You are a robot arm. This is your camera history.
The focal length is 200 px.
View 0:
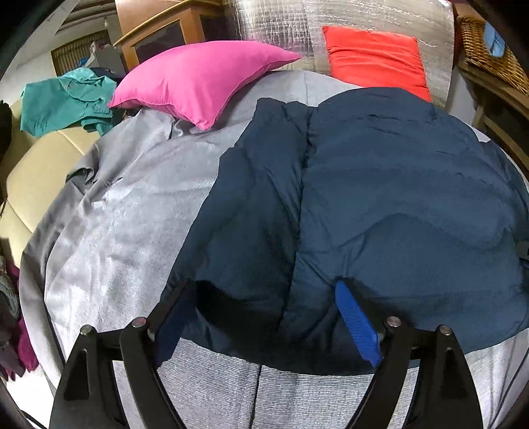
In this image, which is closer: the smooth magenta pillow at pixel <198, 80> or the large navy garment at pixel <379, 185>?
The large navy garment
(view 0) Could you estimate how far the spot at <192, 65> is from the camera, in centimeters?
27.2 cm
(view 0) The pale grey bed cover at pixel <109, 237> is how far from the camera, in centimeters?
20.8 cm
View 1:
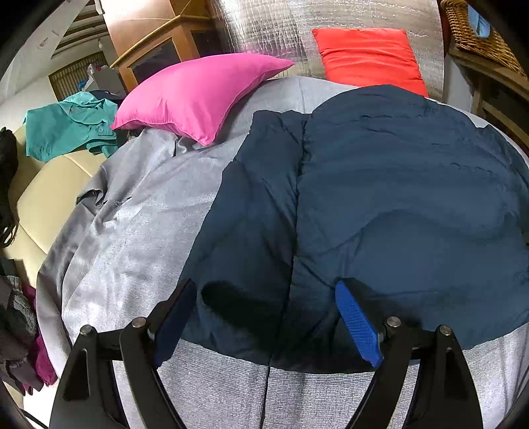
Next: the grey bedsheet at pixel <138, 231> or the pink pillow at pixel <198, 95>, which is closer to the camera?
The grey bedsheet
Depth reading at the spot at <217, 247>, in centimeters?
13.7 cm
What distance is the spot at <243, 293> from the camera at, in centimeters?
11.6 cm
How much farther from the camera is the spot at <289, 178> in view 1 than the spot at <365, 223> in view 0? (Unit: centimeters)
4.5 cm
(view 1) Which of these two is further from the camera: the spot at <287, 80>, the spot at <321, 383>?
The spot at <287, 80>
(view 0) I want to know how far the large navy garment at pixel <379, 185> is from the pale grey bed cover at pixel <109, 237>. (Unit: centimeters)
29.8 cm
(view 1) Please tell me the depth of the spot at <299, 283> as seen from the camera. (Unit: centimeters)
11.9 cm
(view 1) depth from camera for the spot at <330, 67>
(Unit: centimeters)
51.1 cm
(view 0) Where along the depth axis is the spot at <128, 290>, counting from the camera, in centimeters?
15.5 cm
